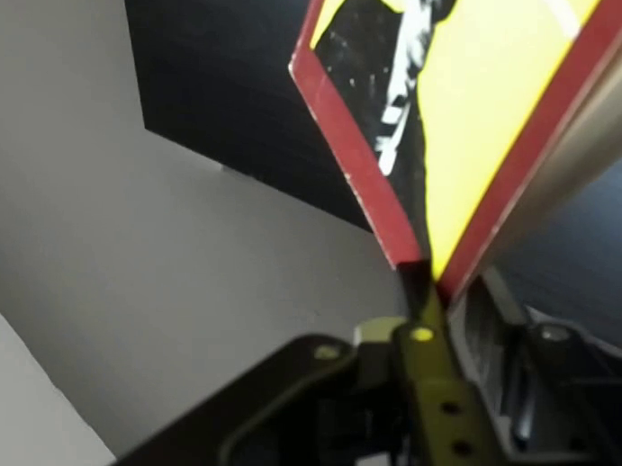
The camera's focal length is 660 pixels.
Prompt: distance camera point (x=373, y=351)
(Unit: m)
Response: 0.130m

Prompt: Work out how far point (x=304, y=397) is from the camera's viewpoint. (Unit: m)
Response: 0.108m

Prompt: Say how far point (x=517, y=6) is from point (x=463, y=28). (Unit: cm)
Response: 1.8cm

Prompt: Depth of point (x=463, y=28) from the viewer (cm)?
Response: 14.3cm

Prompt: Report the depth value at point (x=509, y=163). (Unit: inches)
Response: 5.0in

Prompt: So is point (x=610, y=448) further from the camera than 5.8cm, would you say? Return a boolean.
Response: true

